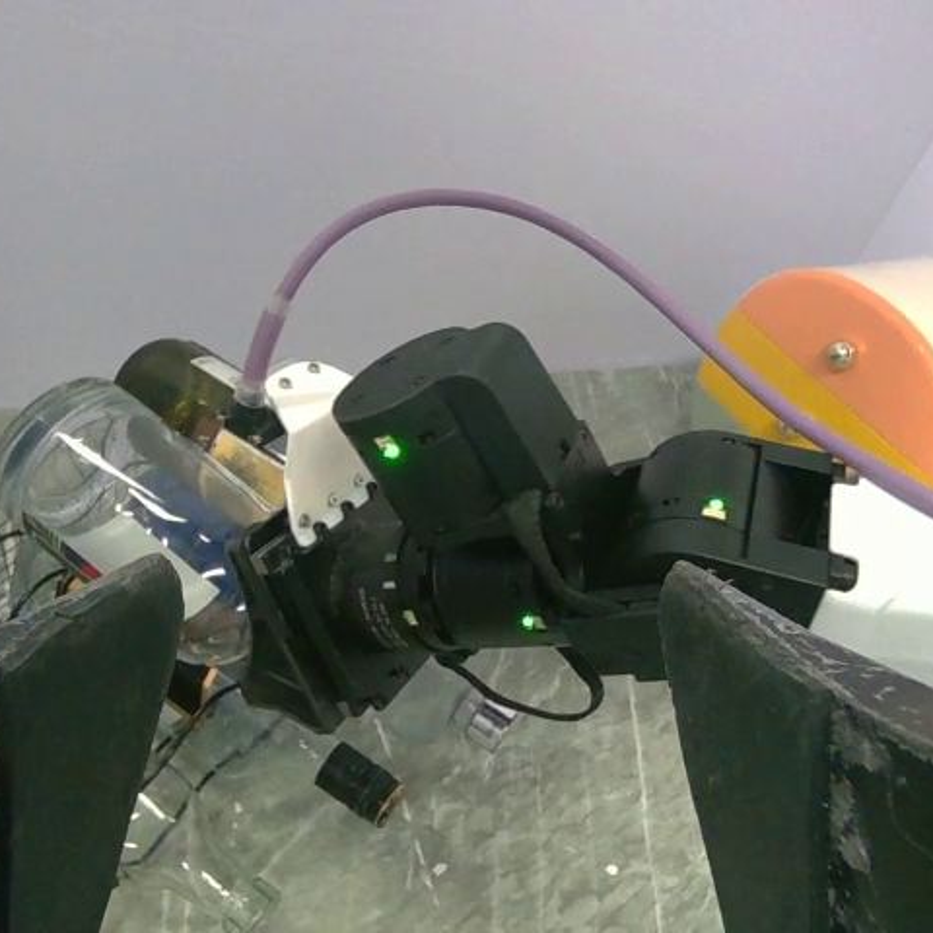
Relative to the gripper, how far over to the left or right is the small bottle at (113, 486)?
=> Left: 0.166 m
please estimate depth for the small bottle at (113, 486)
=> Approx. 0.421 m
